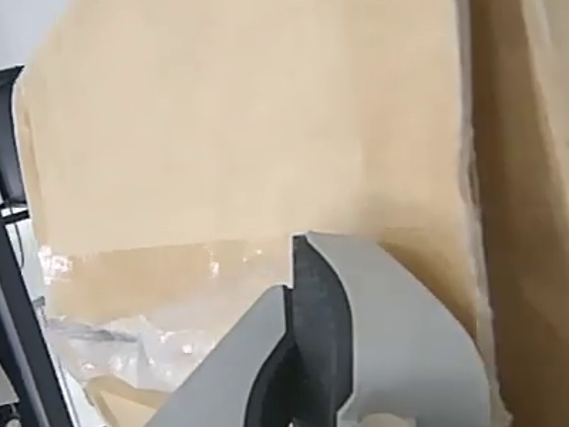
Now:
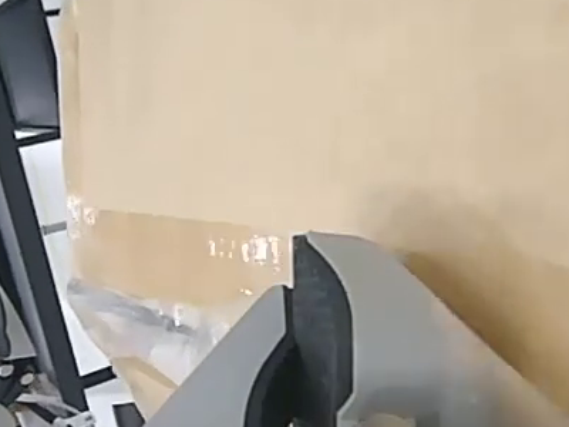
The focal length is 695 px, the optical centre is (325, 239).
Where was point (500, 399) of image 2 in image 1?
moved
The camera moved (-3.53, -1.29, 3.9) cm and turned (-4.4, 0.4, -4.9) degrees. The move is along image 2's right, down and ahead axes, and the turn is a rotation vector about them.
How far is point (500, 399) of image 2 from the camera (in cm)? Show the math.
Match in image 1: it moved, so can't triangulate
Depth ~ 9.9 cm
